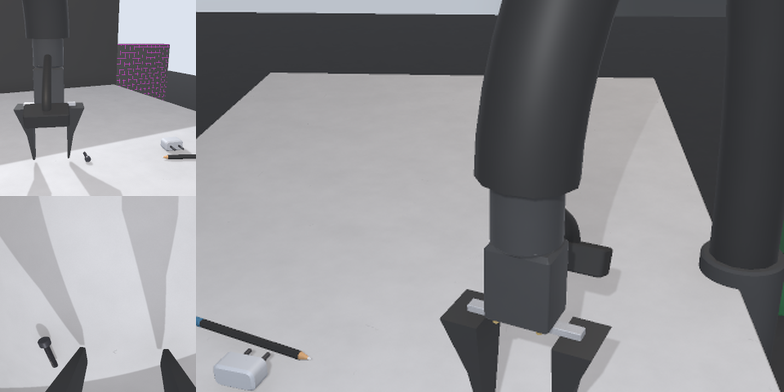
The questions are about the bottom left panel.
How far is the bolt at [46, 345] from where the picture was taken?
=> 125 mm
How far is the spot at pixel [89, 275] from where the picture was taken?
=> 110 mm
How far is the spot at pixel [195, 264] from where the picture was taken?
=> 93 mm
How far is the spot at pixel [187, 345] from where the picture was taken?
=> 114 mm
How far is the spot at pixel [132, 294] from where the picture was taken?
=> 109 mm
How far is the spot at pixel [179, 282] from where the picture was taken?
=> 100 mm
